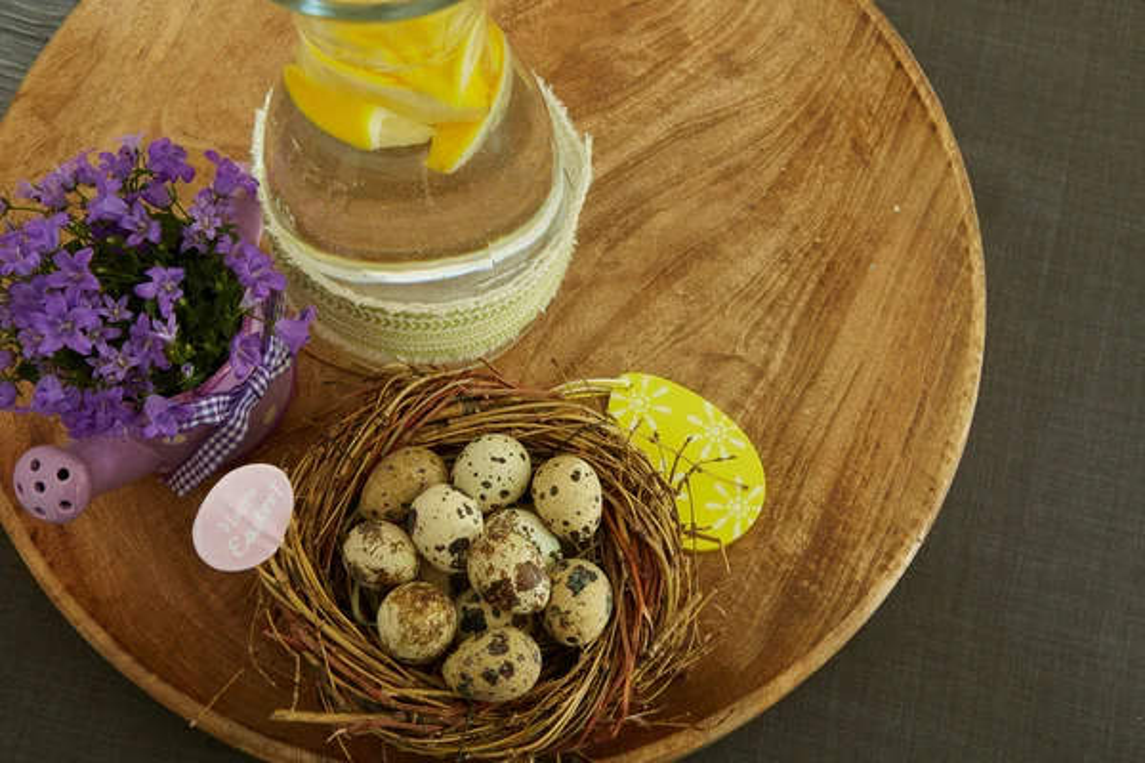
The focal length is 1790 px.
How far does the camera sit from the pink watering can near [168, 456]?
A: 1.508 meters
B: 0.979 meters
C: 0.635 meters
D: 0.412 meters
C
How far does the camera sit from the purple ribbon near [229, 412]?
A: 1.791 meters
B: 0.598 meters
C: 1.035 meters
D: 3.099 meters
B
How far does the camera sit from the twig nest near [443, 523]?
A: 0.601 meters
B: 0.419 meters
A
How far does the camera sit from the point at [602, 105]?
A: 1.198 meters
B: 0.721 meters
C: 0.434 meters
B
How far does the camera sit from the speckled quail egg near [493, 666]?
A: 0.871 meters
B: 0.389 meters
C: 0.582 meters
C
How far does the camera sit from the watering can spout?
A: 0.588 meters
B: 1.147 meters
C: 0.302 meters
A
